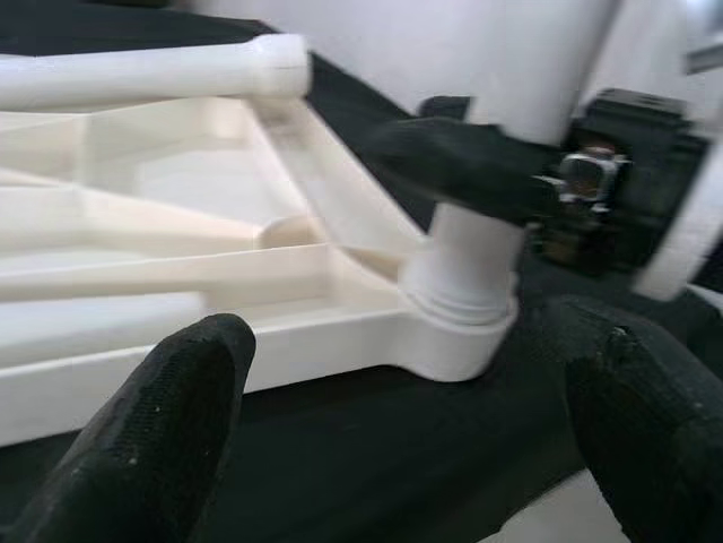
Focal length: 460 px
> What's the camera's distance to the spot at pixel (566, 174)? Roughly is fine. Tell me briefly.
The depth is 149 mm.
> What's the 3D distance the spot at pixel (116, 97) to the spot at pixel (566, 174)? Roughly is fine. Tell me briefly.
Estimated: 357 mm.
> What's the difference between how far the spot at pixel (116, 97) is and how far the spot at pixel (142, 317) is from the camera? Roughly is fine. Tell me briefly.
That's about 168 mm.
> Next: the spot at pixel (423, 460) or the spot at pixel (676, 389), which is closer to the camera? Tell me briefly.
Going with the spot at pixel (676, 389).
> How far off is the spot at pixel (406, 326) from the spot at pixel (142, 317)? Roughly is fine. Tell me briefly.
117 mm or so.
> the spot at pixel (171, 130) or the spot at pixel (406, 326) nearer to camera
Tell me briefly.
The spot at pixel (406, 326) is nearer the lens.
